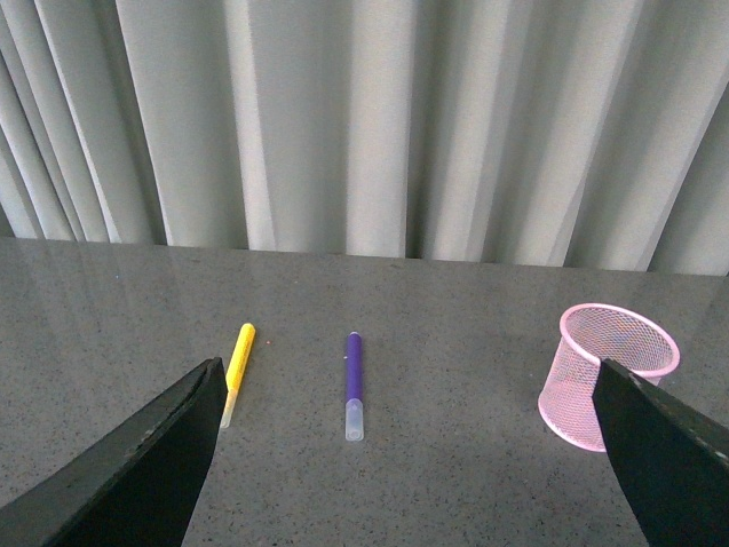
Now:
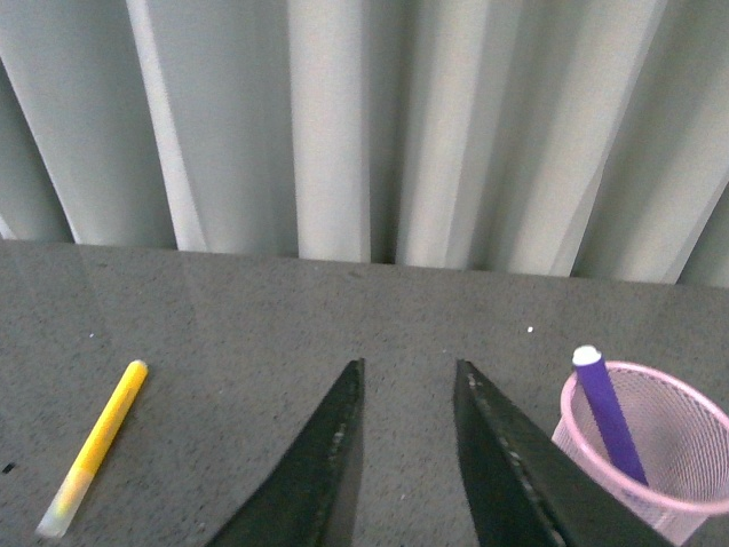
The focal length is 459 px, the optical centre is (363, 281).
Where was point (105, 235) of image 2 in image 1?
[193, 238]
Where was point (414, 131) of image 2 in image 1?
[443, 154]
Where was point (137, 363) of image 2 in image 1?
[248, 325]
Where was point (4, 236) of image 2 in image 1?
[111, 240]
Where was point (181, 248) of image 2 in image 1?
[253, 249]
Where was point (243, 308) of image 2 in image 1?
[313, 290]
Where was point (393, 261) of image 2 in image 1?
[422, 258]
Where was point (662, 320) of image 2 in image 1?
[635, 297]
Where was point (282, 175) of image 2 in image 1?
[337, 189]
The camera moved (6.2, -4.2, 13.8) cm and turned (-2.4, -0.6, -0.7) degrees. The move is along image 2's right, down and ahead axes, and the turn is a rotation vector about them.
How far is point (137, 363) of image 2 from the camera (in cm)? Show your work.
Match in image 1: (248, 325)
Lens distortion: small
With the camera's turn undone = (248, 325) rotated by (2.4, 0.6, 0.7) degrees = (253, 304)
Disparity in x = 253 - 137 = 116 px
Pixels from centre = 253 - 363 = -110 px
Depth = (focal length · move right - pixels from centre · move ahead) / disparity = (459 · 6.2 - (-110) · 13.8) / 116 = (2845.8 - (-1518)) / 116 = 4363.8 / 116 = 37.6 cm
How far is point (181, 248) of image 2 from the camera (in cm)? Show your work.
Match in image 1: (253, 249)
Lens distortion: small
With the camera's turn undone = (253, 249) rotated by (2.4, 0.6, 0.7) degrees = (258, 228)
Disparity in x = 258 - 181 = 77 px
Pixels from centre = 258 - 363 = -105 px
Depth = (focal length · move right - pixels from centre · move ahead) / disparity = (459 · 6.2 - (-105) · 13.8) / 77 = (2845.8 - (-1449)) / 77 = 4294.8 / 77 = 55.8 cm
